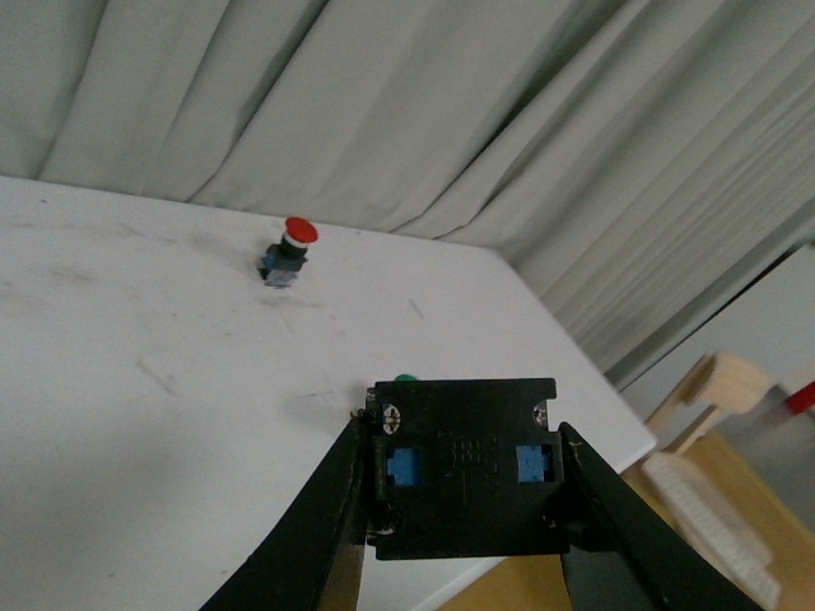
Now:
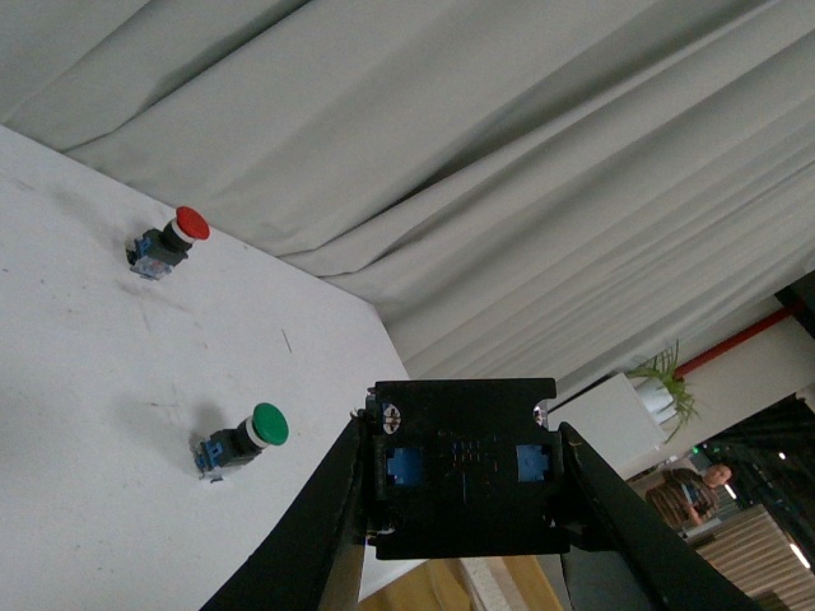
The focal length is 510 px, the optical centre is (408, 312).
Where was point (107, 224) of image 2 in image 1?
[237, 251]
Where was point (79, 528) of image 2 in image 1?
[280, 506]
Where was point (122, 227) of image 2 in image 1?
[250, 249]
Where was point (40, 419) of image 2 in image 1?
[229, 426]
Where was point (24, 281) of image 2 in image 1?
[189, 320]
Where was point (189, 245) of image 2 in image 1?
[304, 249]
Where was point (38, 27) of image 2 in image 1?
[137, 110]
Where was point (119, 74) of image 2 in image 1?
[205, 122]
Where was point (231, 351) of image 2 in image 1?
[367, 333]
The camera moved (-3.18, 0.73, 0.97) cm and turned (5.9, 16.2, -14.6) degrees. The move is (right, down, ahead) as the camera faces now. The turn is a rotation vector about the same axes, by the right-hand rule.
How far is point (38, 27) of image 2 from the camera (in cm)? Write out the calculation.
In image 1: (137, 110)
Lens distortion: small
Corrected for the turn = (137, 110) rotated by (-5.9, -16.2, 14.6) degrees = (4, 45)
Shift in x = 4 - 38 = -34 px
Pixels from centre = 4 - 408 = -404 px
Depth = (focal length * move right - pixels from centre * move ahead) / shift = (510 * (-3.18) - (-404) * 0.97) / (-34) = (-1621.8 - (-391.88)) / (-34) = -1229.92 / (-34) = 36.2 cm
